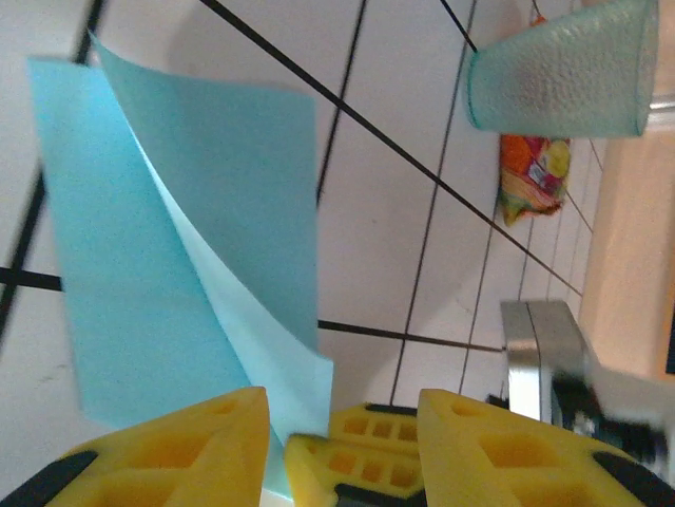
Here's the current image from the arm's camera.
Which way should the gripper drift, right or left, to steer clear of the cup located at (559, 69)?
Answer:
left
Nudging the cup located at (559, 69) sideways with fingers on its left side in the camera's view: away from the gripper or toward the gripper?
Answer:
away from the gripper
